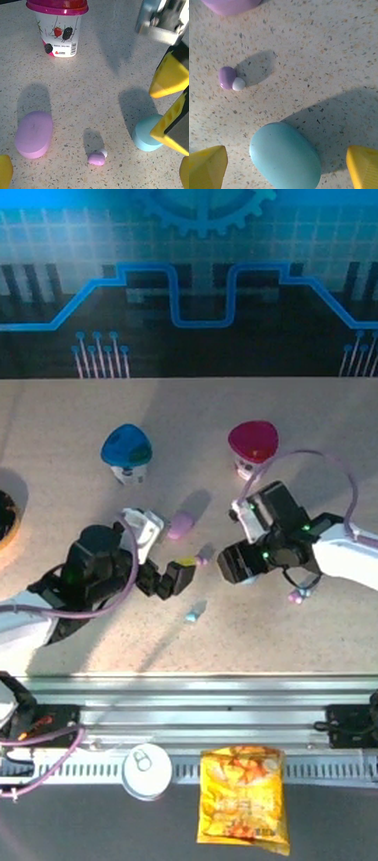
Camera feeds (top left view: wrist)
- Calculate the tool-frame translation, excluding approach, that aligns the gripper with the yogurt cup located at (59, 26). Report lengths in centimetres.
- left by 6.2 cm and up by 6.0 cm
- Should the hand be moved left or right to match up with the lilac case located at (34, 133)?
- left
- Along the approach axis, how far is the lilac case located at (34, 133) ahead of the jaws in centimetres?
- 9.3 cm
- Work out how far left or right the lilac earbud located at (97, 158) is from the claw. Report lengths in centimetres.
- right by 0.3 cm
